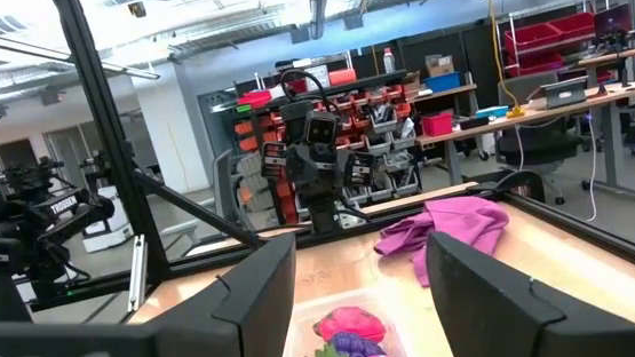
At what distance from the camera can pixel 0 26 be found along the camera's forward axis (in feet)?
12.18

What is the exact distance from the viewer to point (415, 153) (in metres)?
2.44

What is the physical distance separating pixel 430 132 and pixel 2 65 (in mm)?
4979

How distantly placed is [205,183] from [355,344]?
17.206 feet

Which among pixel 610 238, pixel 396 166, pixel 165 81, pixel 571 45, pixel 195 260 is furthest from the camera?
pixel 165 81

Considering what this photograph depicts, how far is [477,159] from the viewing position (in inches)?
179.95

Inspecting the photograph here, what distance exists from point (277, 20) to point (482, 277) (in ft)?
17.52

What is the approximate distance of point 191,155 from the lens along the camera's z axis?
5.28 m

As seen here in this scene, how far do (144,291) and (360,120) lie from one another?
189.4 centimetres

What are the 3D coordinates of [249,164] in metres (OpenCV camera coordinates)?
(-0.514, -0.108, 2.831)

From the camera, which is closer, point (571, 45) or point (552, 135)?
point (552, 135)

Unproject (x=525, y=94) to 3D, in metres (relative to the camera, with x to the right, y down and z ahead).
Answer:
(1.660, -0.670, 2.906)

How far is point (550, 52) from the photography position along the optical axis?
450.4cm

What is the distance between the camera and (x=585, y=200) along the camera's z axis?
2.72 meters

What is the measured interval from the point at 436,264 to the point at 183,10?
5.00 m

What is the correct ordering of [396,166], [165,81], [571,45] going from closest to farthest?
[396,166]
[571,45]
[165,81]

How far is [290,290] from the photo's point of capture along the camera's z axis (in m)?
0.09

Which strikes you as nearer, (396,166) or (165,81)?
(396,166)

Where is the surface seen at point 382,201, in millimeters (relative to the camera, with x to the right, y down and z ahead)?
(427, 154, 2413)

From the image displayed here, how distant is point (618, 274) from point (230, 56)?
5.30 metres

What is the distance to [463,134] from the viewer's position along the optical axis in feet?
7.64

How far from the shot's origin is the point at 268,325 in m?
0.07

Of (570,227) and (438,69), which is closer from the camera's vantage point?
(570,227)
